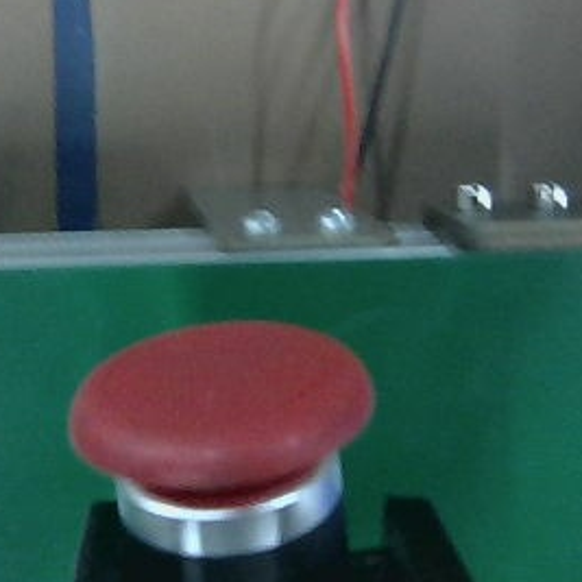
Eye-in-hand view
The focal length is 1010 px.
The span of the red-capped button at (219, 415) from edge to edge is 4.3 cm.
The distance between the lens and the red-capped button at (219, 415) is 13.8 cm.
